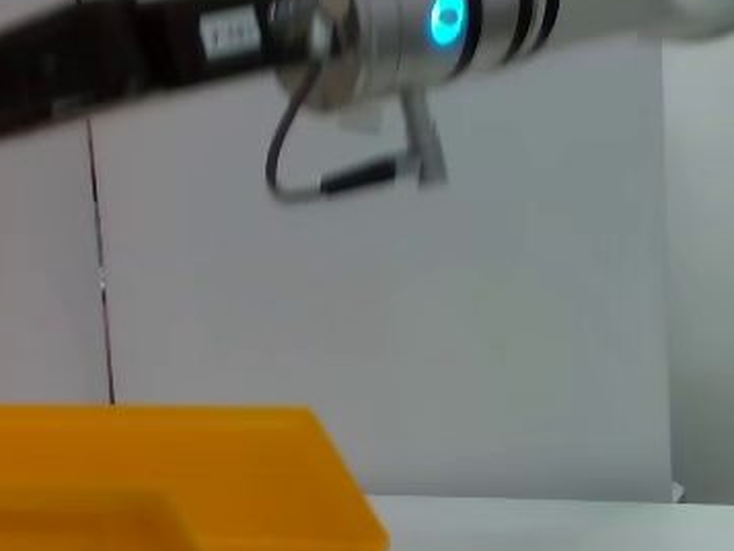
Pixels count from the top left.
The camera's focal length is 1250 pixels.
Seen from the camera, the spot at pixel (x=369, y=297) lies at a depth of 877 mm.
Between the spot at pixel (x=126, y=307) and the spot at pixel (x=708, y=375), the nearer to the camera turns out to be the spot at pixel (x=126, y=307).
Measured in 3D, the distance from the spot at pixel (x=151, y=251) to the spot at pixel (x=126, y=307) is 46 mm.
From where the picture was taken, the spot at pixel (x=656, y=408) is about 828 mm away.
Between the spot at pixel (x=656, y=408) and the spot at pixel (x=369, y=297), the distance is 212 mm.
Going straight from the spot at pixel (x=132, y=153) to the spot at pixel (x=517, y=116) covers 279 mm.
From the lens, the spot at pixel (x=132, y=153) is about 914 mm away.
